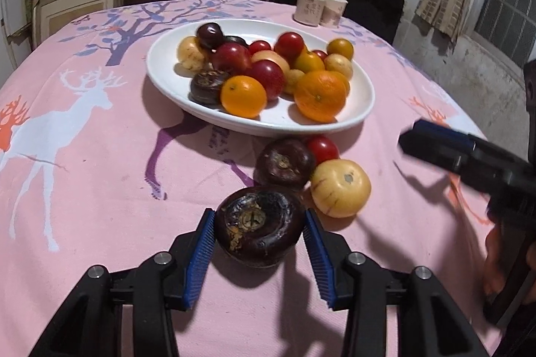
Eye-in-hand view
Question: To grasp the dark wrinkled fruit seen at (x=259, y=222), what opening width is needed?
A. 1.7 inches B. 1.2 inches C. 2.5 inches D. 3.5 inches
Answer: A. 1.7 inches

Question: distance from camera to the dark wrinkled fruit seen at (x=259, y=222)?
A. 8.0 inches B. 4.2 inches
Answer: B. 4.2 inches

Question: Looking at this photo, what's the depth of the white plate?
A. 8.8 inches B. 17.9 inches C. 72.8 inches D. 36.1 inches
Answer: A. 8.8 inches

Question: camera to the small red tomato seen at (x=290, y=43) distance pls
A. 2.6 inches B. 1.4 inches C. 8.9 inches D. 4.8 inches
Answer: C. 8.9 inches

